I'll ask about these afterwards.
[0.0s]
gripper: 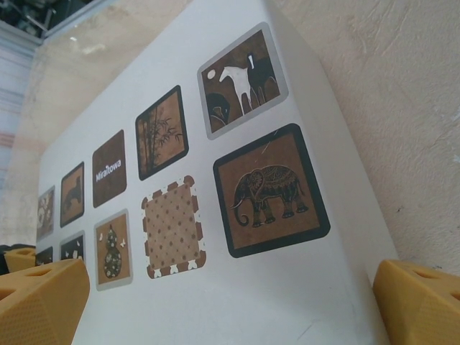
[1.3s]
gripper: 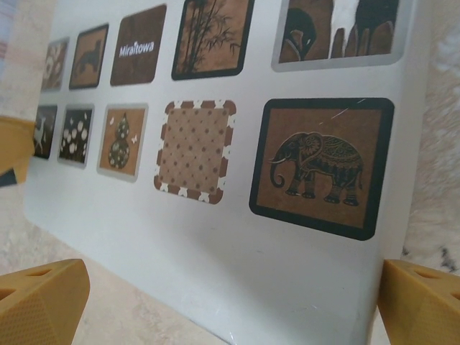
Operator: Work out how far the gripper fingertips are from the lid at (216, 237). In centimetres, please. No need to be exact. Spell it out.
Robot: two centimetres
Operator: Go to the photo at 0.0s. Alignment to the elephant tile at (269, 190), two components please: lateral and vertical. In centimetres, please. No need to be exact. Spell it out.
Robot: right by one centimetre / up by two centimetres
